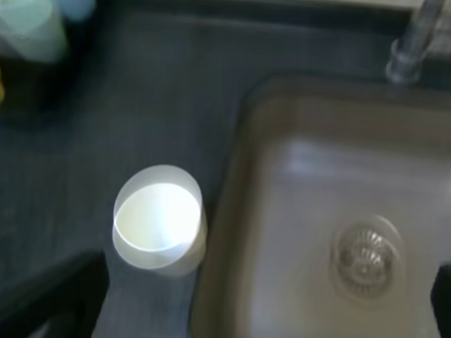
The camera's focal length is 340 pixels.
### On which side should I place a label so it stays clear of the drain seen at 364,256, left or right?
left

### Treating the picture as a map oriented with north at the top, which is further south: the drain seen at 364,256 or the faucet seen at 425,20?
the drain

